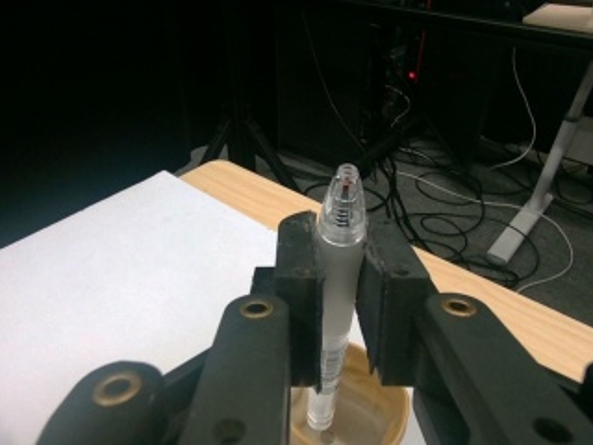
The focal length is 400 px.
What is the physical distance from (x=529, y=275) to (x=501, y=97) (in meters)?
0.87

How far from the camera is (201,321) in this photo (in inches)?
14.27

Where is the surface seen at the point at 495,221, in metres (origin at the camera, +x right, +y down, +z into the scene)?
(0.765, -0.003, 1.535)

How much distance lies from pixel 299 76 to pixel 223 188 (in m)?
1.19

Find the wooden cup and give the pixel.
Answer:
(362, 410)

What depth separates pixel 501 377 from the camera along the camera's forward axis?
5.4 cm

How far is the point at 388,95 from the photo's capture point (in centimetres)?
183.6

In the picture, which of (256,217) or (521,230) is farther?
(521,230)

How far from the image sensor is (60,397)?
30.6 centimetres

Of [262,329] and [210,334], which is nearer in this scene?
[262,329]

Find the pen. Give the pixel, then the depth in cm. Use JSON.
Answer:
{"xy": [338, 279], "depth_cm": 9.4}

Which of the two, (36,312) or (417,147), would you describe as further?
(417,147)

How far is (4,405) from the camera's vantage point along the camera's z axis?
0.989ft

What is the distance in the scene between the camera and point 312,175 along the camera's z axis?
1791mm

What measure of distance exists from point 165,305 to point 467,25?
87.7cm

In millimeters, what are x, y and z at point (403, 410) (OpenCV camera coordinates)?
(57, 101, 216)

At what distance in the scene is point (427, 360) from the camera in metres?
0.07

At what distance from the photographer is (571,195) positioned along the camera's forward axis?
1.66m

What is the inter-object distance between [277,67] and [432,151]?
86.9cm
